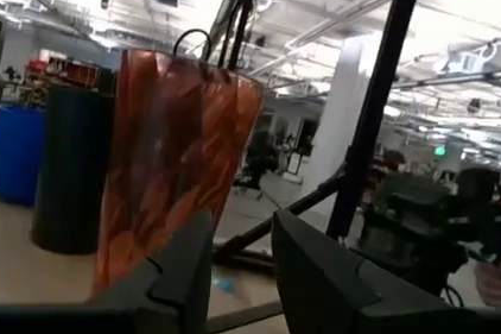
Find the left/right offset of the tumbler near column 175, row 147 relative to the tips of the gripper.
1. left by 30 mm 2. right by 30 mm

1

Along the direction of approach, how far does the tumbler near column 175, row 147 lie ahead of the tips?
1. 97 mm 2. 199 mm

1

